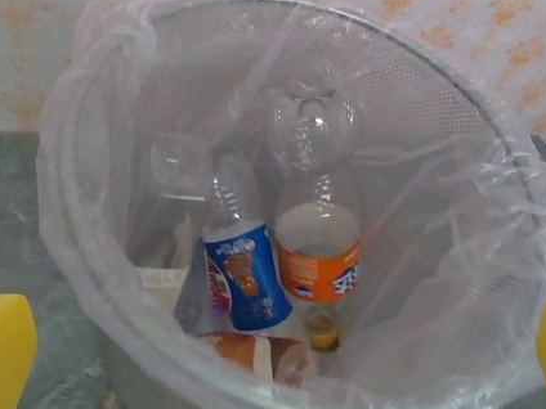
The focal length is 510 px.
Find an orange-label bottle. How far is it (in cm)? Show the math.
Location: (318, 266)
Edges: (280, 273), (357, 272)
Apparent size = sqrt((357 - 280)^2 + (273 - 272)^2) = 77 px
True size: about 6.3 cm
Depth = focal length * true size / apparent size = 510 * 6.3 / 77 = 41.7 cm
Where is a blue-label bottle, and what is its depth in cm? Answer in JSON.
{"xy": [245, 272], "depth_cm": 39.5}
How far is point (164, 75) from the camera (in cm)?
31.9
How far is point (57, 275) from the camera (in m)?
0.457
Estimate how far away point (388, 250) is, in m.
0.406
